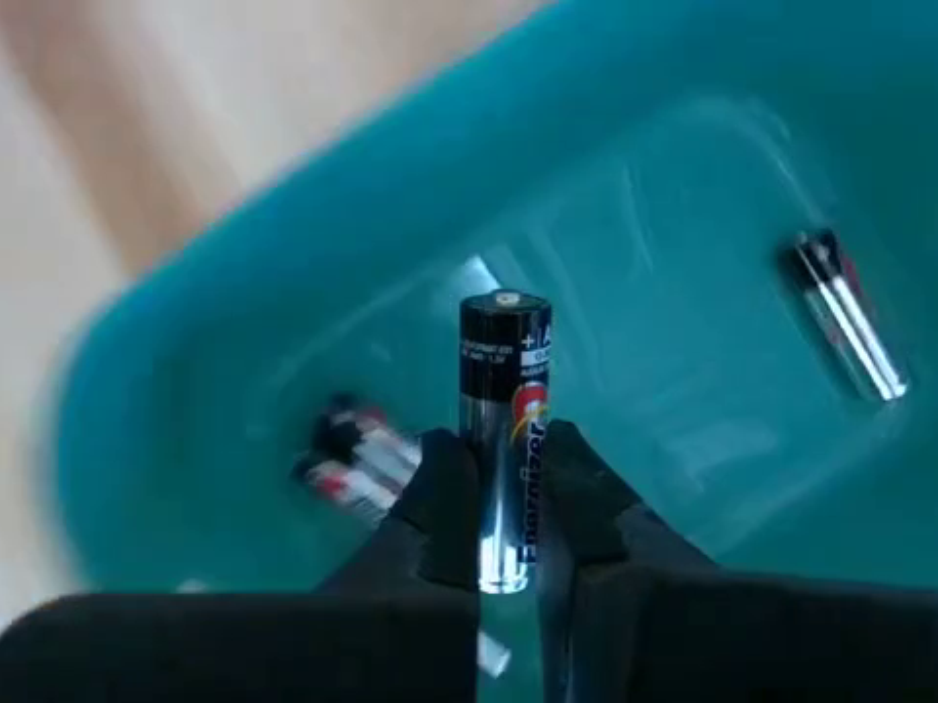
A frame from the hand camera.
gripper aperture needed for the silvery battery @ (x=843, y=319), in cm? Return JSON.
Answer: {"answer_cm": 1.3}
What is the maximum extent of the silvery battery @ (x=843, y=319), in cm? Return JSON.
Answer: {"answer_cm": 5.2}
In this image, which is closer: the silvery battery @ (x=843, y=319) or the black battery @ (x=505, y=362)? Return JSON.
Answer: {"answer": "black battery"}
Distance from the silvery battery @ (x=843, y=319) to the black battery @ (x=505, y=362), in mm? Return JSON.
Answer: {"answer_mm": 140}
